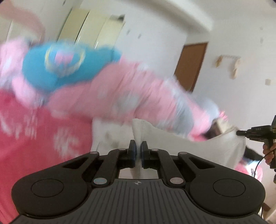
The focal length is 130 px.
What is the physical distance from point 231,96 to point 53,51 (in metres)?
2.055

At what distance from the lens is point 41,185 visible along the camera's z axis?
1.78 inches

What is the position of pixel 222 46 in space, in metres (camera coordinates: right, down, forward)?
(1.547, -1.209, 1.770)

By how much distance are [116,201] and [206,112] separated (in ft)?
2.829

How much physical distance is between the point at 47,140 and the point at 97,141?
5.43 inches

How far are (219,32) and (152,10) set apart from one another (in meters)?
1.587

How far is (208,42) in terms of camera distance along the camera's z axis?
209.2cm

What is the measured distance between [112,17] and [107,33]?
1.138ft

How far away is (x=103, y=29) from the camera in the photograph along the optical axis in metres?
1.864

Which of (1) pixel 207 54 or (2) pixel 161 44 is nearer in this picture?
(1) pixel 207 54

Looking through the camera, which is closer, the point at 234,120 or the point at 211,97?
the point at 234,120

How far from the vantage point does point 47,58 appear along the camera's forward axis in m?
0.299

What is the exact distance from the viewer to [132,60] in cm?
262.3

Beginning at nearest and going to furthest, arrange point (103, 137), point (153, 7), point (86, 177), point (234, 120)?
point (86, 177), point (103, 137), point (234, 120), point (153, 7)

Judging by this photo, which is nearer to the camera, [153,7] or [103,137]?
[103,137]

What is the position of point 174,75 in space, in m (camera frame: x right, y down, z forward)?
(0.887, -0.903, 2.998)

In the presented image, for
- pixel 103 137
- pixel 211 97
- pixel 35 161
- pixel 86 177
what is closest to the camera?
pixel 86 177

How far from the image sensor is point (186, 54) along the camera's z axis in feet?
8.772

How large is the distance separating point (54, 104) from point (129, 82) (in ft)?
0.998

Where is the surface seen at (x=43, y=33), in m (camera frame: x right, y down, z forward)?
(-1.109, -0.912, 0.977)

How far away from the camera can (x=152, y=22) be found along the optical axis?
7.961 ft

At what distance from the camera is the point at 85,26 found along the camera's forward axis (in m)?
1.724

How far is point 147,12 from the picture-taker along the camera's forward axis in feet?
7.561
